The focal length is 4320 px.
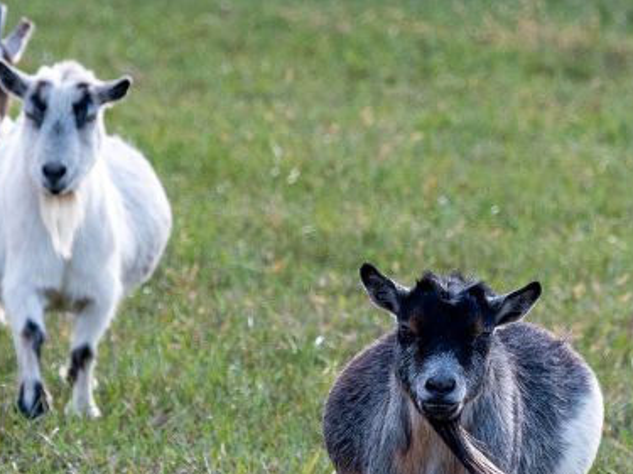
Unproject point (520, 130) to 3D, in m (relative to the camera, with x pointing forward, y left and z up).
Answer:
(29.14, -1.37, 0.71)

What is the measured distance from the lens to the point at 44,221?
17.2 metres

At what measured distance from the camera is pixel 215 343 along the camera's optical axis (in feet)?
62.3

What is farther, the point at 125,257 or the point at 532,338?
the point at 125,257

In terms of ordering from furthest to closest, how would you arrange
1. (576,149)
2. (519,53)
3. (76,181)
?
(519,53)
(576,149)
(76,181)

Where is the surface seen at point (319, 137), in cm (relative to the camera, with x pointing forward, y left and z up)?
(2769, -2, 64)

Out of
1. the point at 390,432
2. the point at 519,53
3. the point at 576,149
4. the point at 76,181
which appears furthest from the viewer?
the point at 519,53

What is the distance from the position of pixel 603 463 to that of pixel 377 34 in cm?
1902

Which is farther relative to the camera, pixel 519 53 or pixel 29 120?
pixel 519 53

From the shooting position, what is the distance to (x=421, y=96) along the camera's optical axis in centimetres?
3135

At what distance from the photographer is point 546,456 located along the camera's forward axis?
12.6 meters

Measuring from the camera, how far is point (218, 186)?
24.9 m

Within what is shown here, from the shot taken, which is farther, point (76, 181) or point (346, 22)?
point (346, 22)

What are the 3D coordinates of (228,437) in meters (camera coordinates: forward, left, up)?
(16.43, 0.33, -0.76)

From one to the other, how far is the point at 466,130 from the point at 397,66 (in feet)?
14.4

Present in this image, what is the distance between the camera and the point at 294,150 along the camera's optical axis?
2678 cm

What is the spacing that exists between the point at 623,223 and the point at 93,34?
9.91 metres

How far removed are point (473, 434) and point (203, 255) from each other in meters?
9.99

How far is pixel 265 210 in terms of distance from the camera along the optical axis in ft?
78.0

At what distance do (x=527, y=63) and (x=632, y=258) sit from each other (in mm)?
11750

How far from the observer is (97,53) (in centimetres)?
3213

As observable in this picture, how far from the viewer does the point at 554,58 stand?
113 ft

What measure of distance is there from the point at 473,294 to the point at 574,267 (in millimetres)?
10613
